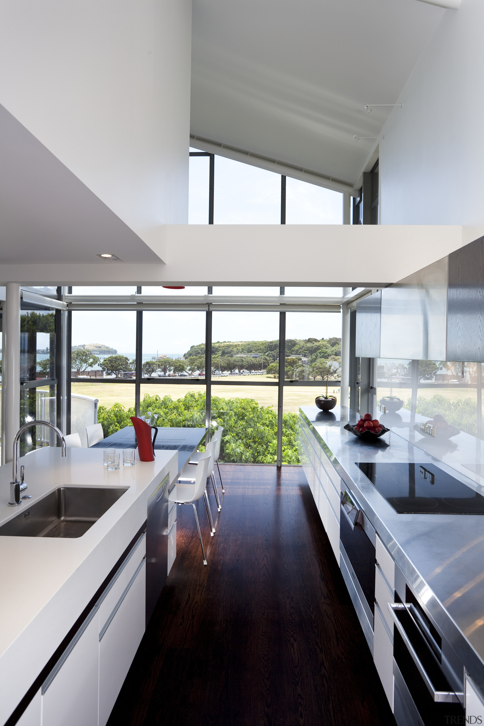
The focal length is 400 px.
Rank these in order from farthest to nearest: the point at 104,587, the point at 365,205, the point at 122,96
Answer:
the point at 365,205, the point at 122,96, the point at 104,587

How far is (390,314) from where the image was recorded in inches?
113

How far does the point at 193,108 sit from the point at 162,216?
9.54ft

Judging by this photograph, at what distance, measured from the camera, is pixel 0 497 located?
1985 millimetres

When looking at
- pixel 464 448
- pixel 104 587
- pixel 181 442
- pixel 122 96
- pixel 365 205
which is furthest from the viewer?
pixel 365 205

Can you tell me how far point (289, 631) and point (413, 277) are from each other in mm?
2268

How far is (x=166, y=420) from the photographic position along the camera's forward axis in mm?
5812

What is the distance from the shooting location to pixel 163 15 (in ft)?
8.88

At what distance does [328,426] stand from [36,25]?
3723 millimetres

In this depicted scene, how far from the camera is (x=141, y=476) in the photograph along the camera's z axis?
235 cm

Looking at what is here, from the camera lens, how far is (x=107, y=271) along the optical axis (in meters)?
3.28

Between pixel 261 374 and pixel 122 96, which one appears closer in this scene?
pixel 122 96

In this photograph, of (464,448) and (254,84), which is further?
(254,84)

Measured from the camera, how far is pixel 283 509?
4234 millimetres

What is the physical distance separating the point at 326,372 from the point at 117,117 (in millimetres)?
4395

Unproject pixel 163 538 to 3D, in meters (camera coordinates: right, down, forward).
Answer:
(-0.50, 1.13, 2.57)

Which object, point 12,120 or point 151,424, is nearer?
point 12,120

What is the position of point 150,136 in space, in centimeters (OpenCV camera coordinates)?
(-58, -143, 254)

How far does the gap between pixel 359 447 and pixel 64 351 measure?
4.51 meters

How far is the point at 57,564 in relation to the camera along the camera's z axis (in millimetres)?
1361

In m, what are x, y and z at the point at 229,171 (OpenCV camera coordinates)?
(-0.18, -2.77, 5.80)

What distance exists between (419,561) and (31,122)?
1922mm

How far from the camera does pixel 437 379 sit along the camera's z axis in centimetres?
270
